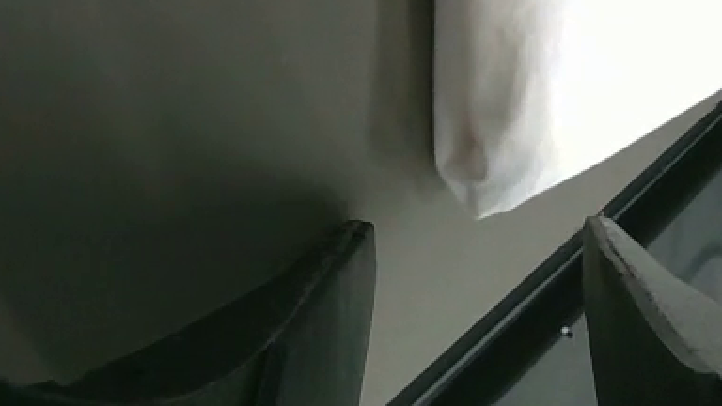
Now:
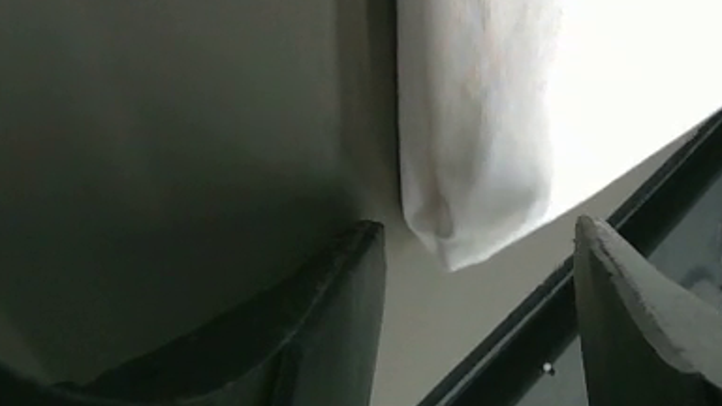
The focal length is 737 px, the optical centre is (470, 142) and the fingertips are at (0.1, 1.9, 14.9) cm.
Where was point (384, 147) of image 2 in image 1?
[405, 114]
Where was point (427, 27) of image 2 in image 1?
out of view
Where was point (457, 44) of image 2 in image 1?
out of view
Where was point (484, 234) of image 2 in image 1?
[515, 179]
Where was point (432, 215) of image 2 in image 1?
[464, 160]
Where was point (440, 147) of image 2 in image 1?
[476, 91]
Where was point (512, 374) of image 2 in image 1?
[529, 338]
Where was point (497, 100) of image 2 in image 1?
[532, 43]
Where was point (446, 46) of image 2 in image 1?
out of view
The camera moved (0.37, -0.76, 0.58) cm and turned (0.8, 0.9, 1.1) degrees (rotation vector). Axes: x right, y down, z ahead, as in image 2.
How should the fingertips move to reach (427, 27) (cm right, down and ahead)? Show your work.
Same point in image 1: out of view, so can't triangulate
Depth by eye ≈ 13.2 cm
Right of the camera = (x - centre x) · depth / focal length = (427 - 470) · 13.2 / 737 = -0.8 cm
Down from the camera = (y - centre y) · depth / focal length = (27 - 142) · 13.2 / 737 = -2.1 cm
Offset = (right, down, depth) - fingertips = (-0.8, -2.1, 13.2) - (0.1, 1.9, 14.9) = (-0.9, -4.0, -1.7) cm
Would the fingertips close on that exact spot? no
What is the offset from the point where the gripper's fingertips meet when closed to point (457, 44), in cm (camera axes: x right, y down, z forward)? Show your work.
Same point in image 1: out of view, so can't triangulate
Depth by eye ≈ 13.4 cm
Right of the camera = (x - centre x) · depth / focal length = (457 - 470) · 13.4 / 737 = -0.2 cm
Down from the camera = (y - centre y) · depth / focal length = (44 - 142) · 13.4 / 737 = -1.8 cm
Offset = (right, down, depth) - fingertips = (-0.2, -1.8, 13.4) - (0.1, 1.9, 14.9) = (-0.3, -3.7, -1.5) cm
Would the fingertips close on that exact spot? no
